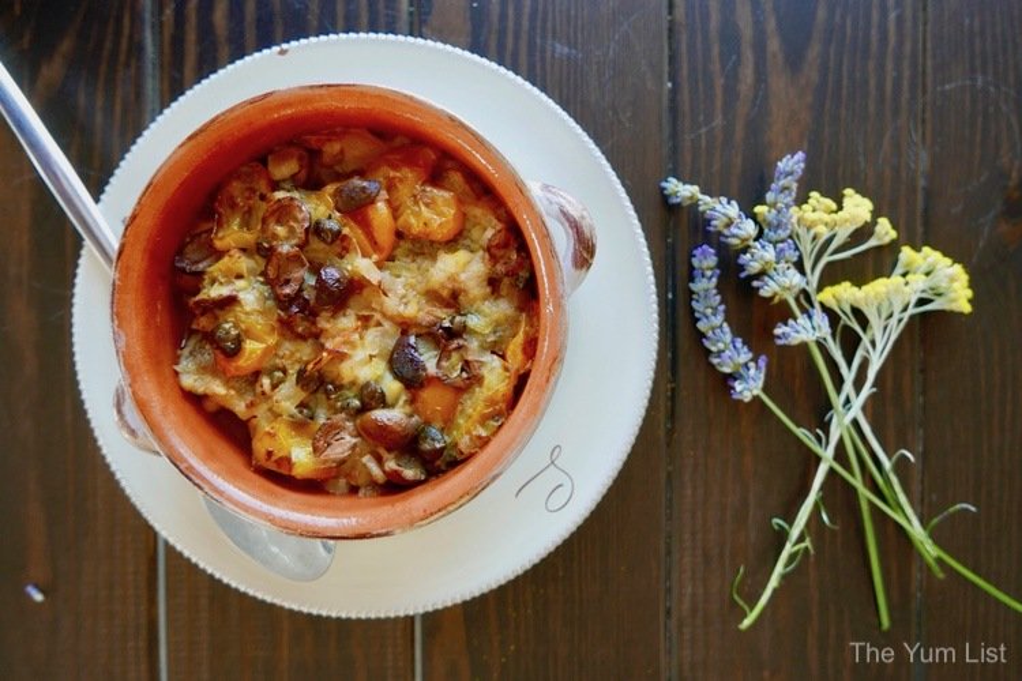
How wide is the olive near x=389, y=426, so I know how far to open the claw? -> It's about 13 millimetres across.
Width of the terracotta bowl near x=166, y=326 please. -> Around 162 millimetres across.
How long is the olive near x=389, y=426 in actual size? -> 21 millimetres, roughly.
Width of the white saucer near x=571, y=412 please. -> 213 millimetres wide.
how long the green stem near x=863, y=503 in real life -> Around 122 millimetres, longest side.
